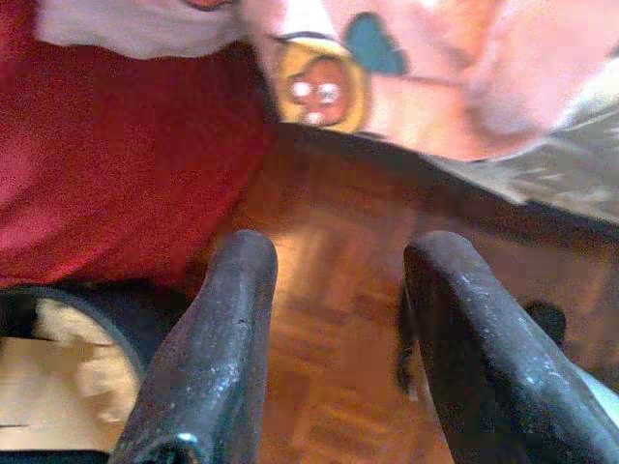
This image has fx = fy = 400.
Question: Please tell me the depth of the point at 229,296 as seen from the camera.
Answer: 69 mm

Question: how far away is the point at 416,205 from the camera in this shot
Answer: 644 mm

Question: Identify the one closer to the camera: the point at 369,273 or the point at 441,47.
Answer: the point at 441,47

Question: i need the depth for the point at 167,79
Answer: 412 mm

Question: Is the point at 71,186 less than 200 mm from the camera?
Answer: no

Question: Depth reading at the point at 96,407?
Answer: 539 mm

